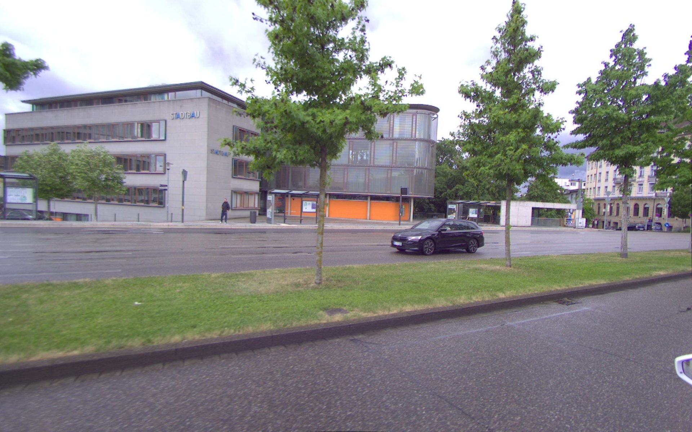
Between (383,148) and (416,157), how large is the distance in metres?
4.27

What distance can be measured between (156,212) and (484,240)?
106 ft

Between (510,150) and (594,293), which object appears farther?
(510,150)

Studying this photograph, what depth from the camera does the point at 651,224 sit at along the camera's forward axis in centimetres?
6008

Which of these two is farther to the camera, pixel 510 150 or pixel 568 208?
pixel 568 208

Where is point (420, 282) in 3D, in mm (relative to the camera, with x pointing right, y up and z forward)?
(1436, -1226, 7091)

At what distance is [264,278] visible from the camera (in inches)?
293

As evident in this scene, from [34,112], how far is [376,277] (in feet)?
177

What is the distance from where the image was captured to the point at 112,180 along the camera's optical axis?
28.4m

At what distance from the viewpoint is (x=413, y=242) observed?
14.4 metres

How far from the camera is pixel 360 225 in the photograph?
30.3 meters

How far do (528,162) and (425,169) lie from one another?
34630 mm

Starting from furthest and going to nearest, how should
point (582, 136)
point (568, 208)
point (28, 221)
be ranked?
point (568, 208), point (28, 221), point (582, 136)

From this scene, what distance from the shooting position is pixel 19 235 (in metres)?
15.4

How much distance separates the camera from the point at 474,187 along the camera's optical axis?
5764 cm

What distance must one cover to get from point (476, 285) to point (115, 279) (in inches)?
275

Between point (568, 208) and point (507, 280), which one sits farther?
point (568, 208)

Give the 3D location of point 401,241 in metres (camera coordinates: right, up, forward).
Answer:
(2.24, -0.94, 15.01)

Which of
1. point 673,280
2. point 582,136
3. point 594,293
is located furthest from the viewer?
point 582,136

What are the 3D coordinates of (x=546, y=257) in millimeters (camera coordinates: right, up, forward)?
(6971, -1311, 12511)

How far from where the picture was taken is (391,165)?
141 ft

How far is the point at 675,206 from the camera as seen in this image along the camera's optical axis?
57.5 meters

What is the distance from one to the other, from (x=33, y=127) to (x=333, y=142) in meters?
53.0
